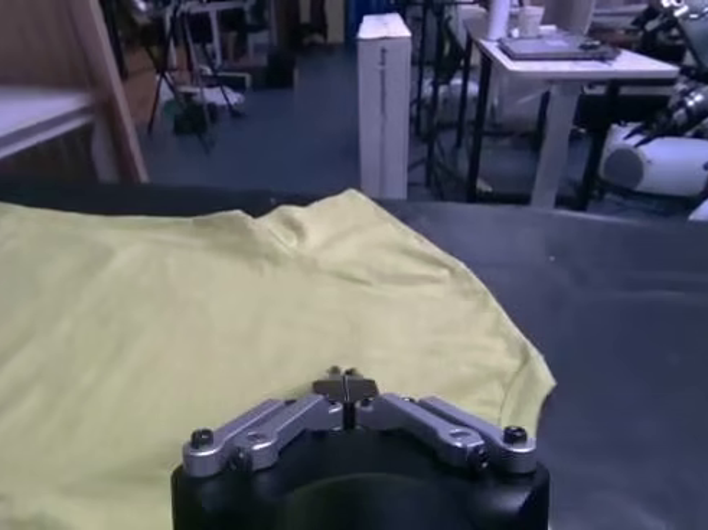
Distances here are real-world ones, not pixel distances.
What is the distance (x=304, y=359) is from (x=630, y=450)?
18.9 centimetres

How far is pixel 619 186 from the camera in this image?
8.267 ft

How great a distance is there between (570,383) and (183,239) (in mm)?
348

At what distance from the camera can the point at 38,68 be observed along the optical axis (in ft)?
4.317

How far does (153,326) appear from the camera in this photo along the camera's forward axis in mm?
339

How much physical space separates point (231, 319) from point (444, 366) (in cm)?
15.6

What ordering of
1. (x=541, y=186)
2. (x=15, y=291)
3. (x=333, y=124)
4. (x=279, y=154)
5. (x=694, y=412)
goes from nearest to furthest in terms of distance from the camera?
(x=694, y=412), (x=15, y=291), (x=541, y=186), (x=279, y=154), (x=333, y=124)

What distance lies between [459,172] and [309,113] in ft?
6.059

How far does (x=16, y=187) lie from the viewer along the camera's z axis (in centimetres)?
57.2

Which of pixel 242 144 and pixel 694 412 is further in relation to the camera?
pixel 242 144

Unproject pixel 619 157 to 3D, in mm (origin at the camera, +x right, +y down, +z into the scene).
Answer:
(1333, -541, 2493)

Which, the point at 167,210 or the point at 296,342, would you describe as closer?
the point at 296,342

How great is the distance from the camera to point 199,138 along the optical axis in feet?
11.025

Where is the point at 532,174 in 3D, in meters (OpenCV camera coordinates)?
(0.990, -0.501, 2.727)

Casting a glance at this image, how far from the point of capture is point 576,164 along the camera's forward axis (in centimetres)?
288.0

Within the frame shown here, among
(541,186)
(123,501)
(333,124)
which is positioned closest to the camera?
(123,501)

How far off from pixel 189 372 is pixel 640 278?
354 mm

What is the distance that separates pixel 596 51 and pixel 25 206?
1.297 m

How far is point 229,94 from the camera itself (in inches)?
178.67

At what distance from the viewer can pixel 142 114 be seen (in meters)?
3.808

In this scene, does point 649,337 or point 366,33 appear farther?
point 366,33

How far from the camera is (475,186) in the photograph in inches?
85.83

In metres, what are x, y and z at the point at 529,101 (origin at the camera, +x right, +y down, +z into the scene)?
(1.190, -1.112, 3.332)
